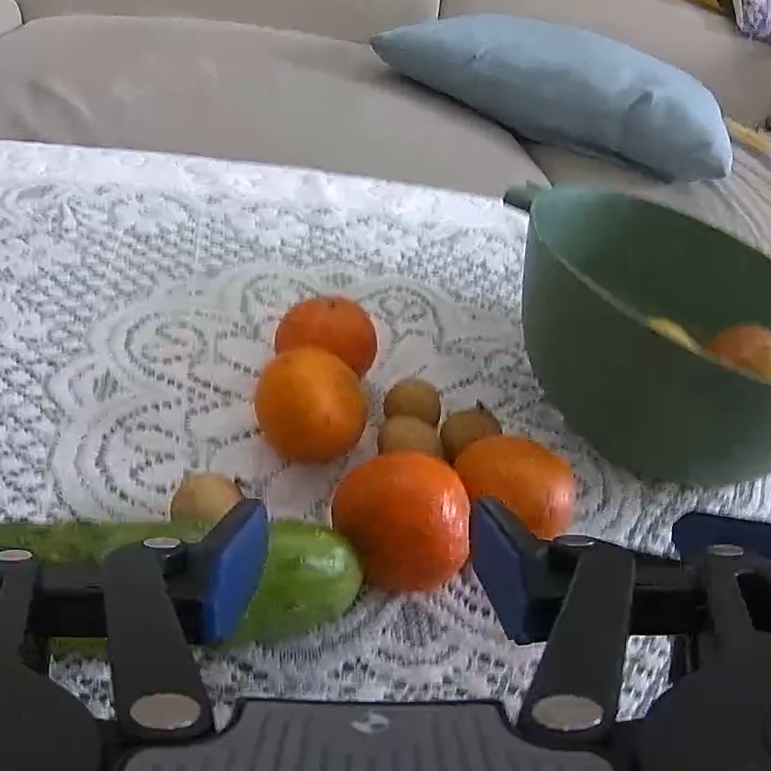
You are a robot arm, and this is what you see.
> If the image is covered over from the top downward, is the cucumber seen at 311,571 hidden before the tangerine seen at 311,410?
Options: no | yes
no
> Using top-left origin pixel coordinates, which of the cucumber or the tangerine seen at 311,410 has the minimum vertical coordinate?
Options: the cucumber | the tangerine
the tangerine
